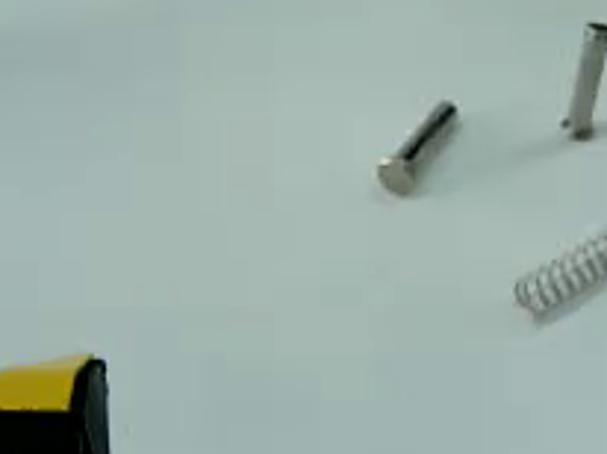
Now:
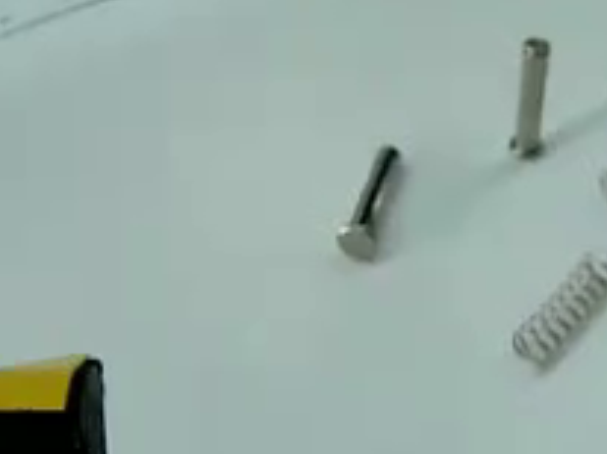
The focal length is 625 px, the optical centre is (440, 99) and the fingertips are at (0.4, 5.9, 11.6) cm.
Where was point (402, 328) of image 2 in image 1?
[419, 258]
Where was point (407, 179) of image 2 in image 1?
[458, 134]
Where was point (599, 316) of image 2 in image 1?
out of view
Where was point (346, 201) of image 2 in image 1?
[395, 141]
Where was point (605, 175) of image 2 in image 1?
out of view
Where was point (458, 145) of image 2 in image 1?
[513, 114]
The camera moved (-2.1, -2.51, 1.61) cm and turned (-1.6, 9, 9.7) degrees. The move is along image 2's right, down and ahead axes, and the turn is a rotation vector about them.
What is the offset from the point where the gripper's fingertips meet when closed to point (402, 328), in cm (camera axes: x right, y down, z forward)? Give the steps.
Match in image 1: (419, 258)
Lens distortion: too large to triangulate
Estimated depth ≈ 21.5 cm
Right of the camera ≈ -1.4 cm
Down from the camera ≈ 8.3 cm
From the fingertips = (right, down, depth) - fingertips = (-1.4, 8.3, 21.5) - (0.4, 5.9, 11.6) = (-1.8, 2.4, 9.9) cm
Between the fingers? no
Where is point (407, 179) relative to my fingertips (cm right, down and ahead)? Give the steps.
Match in image 1: (458, 134)
Lens distortion: small
Without the rotation = (458, 134) rotated by (1.6, -9, -9.7) degrees = (364, 122)
Parallax in y = 122 - 179 = -57 px
Pixels from centre = 122 - 99 = 23 px
Depth = (focal length · move down - pixels from centre · move ahead) / parallax = (625 · (-2.51) - 23 · 1.61) / (-57) = (-1568.75 - 37.03) / (-57) = -1605.78 / (-57) = 28.2 cm
Right of the camera = (x - centre x) · depth / focal length = (407 - 440) · 28.2 / 625 = -1.5 cm
Down from the camera = (y - centre y) · depth / focal length = (179 - 99) · 28.2 / 625 = 3.6 cm
From the fingertips = (right, down, depth) - fingertips = (-1.5, 3.6, 28.2) - (0.4, 5.9, 11.6) = (-1.9, -2.3, 16.6) cm
Between the fingers? no
